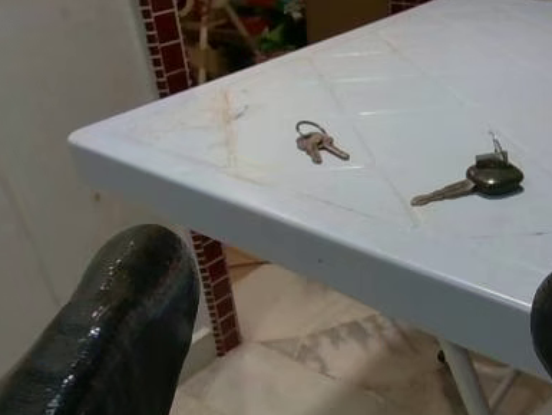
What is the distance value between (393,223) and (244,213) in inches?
4.30

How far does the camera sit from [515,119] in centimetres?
50.4

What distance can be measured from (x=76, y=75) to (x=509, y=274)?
845 mm

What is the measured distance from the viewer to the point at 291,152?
0.49 m

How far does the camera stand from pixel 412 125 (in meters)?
0.52

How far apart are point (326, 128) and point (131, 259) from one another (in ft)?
1.49

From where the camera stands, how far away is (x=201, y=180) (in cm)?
46.2

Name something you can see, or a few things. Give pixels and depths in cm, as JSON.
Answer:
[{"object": "black-headed key", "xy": [473, 180], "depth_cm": 39.7}]

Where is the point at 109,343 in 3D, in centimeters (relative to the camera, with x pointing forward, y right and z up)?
(7.0, -2.0, -1.6)

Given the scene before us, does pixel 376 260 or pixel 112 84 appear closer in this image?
pixel 376 260

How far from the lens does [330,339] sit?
1.35 m

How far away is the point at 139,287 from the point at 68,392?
23 mm

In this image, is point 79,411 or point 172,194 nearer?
point 79,411

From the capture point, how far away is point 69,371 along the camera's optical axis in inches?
2.56

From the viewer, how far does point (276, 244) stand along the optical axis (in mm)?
408

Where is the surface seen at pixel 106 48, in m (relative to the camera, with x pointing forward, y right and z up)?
(1.005, -0.274, 0.259)

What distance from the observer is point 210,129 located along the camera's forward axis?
55.8 cm

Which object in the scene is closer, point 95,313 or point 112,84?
point 95,313
